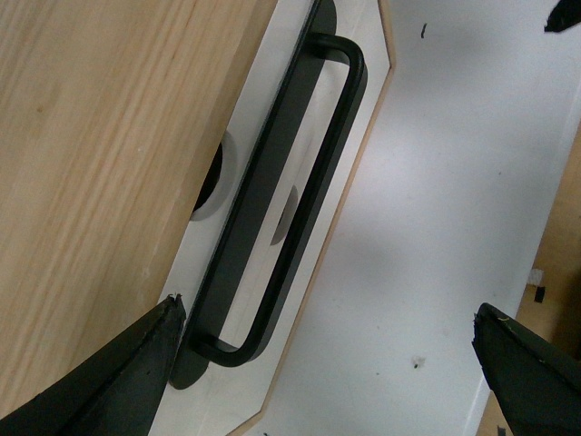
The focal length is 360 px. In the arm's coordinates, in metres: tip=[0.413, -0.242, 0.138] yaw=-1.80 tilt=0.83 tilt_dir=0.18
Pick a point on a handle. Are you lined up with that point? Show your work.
Handle: at (341, 117)
Where the gripper would land if lowered vertically: (402, 304)
Offset right in the image ≈ -0.010 m
Offset up in the image ≈ 0.089 m
Image right, in the arm's axes = (cos(yaw), sin(yaw)) = (cos(-1.80), sin(-1.80)) = (-0.227, -0.974)
Image up, in the arm's axes = (-sin(yaw), cos(yaw)) = (0.974, -0.227)
Move = offset right · image right + offset up · image up = -0.010 · (-0.227, -0.974) + 0.089 · (0.974, -0.227) = (0.089, -0.010) m
Goal = tip + move = (0.413, -0.242) + (0.089, -0.010) = (0.502, -0.252) m
Distance to move = √(0.089² + (-0.010)²) = 0.090 m
Lined up (within 0.02 m)? 0.090 ≥ 0.02, so no
